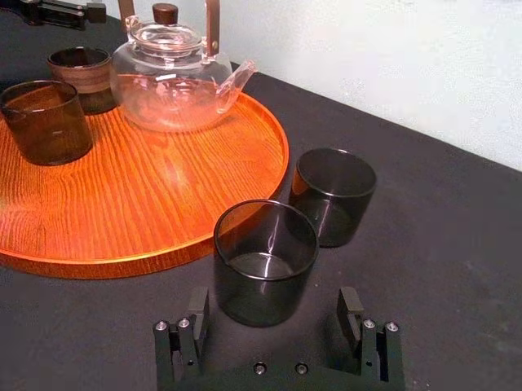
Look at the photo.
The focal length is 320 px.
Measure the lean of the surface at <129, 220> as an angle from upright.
89°.
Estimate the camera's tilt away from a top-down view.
49°.
